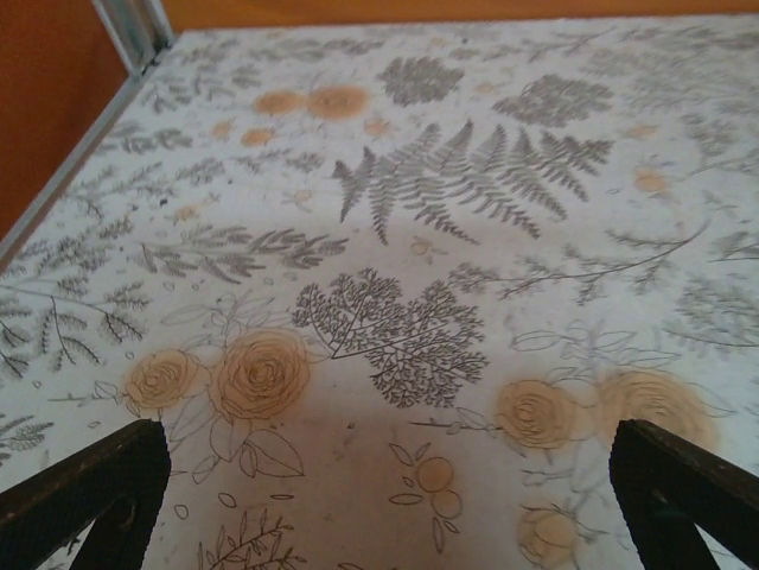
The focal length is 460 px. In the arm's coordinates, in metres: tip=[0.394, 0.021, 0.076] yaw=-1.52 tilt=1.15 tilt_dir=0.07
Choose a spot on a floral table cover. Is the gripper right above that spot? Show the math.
Floral table cover: at (391, 264)
Where the gripper would land: (400, 522)
Gap right in the picture ~ 0.000 m
Gap up in the picture ~ 0.109 m
Picture right, in the arm's axes = (cos(yaw), sin(yaw)) = (cos(-1.52), sin(-1.52)) = (0.051, -0.999)
Picture up, in the arm's axes = (-sin(yaw), cos(yaw)) = (0.999, 0.051)
Move = gap right * picture right + gap up * picture up = 0.000 * (0.051, -0.999) + 0.109 * (0.999, 0.051) = (0.109, 0.006) m
Goal = tip + move = (0.394, 0.021) + (0.109, 0.006) = (0.503, 0.027) m
Length of the move = sqrt(0.109**2 + 0.006**2) = 0.109 m
Lined up (within 0.02 m)? 0.109 >= 0.02, so no
